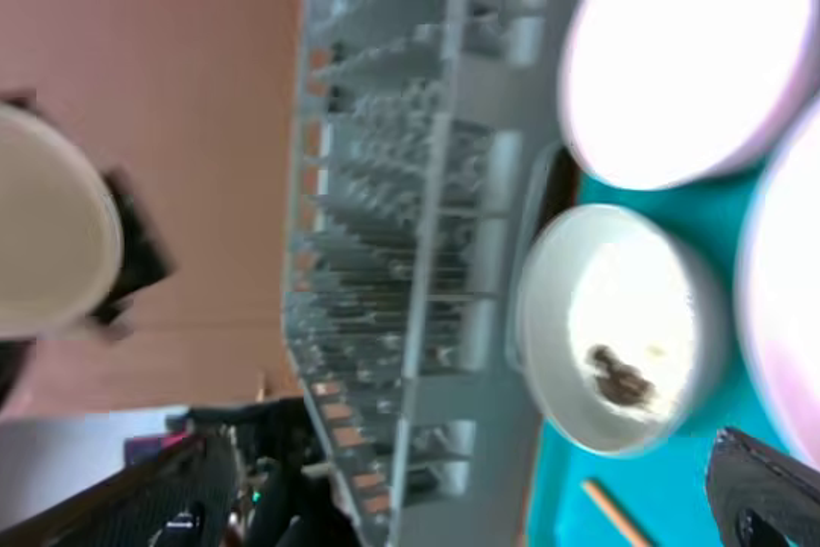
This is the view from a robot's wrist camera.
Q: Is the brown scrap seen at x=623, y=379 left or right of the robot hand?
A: right
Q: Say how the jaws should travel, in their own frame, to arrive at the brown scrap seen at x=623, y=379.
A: 7.9 cm right, then 8.6 cm down, then 13.8 cm forward
